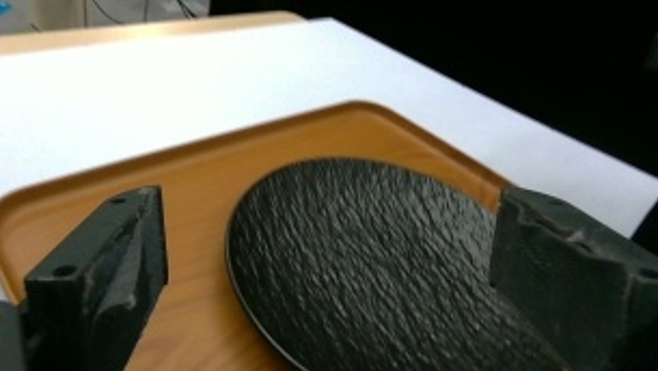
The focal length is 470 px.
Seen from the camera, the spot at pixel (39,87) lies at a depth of 39.0 cm.
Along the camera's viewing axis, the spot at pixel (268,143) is 40.6 cm out.
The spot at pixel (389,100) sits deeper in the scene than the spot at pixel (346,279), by 26.5 cm.
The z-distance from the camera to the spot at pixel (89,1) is 140.7 cm.
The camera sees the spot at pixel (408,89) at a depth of 59.3 cm.
